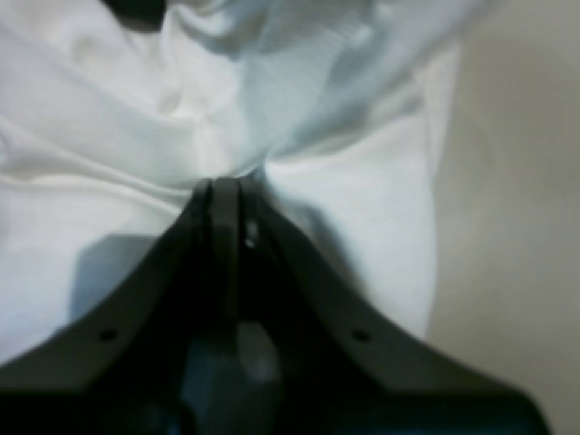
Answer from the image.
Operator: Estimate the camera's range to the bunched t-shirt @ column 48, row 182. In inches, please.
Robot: I'd say 4.1 inches.
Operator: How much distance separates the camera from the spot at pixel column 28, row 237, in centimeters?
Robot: Around 10.3 centimeters.
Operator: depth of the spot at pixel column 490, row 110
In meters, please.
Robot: It's roughly 0.139 meters from the lens.
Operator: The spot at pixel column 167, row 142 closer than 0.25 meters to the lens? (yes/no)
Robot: yes
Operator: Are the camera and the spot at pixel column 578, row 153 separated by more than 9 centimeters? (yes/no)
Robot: yes
